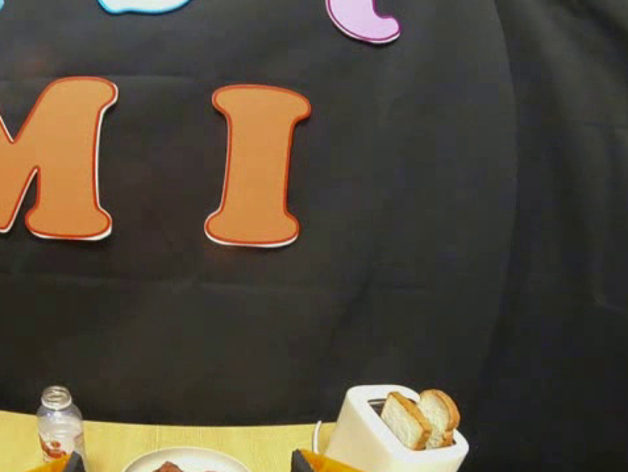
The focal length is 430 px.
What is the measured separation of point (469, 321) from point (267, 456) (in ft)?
1.70

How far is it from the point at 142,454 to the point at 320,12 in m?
0.92

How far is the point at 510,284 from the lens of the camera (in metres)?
0.85

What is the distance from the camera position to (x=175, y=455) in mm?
530

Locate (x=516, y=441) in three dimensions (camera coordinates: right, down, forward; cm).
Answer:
(47.4, 45.7, 73.2)

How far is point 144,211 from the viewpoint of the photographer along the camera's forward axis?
63.2cm

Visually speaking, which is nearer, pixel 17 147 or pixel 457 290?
pixel 17 147

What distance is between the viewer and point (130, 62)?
0.59m

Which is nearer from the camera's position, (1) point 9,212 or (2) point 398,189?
(1) point 9,212

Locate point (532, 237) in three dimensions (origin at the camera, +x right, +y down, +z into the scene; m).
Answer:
(0.475, -0.007, 0.818)

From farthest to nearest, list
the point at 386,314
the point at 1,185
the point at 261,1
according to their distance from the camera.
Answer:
the point at 386,314
the point at 261,1
the point at 1,185

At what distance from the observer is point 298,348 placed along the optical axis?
745 mm

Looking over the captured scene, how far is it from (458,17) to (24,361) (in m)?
1.21

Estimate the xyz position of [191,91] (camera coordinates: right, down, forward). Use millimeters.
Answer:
(-184, -271, 634)

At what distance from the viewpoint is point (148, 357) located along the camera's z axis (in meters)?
0.66

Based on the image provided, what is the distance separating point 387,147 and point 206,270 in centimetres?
41.1

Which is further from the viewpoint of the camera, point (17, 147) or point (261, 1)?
point (261, 1)

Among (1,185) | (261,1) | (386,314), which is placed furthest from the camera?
(386,314)

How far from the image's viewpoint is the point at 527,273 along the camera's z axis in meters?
0.82

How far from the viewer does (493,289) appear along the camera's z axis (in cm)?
86.9

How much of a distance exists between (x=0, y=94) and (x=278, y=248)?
56.6 cm

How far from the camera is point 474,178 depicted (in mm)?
826

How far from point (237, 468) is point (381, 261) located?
18.38 inches
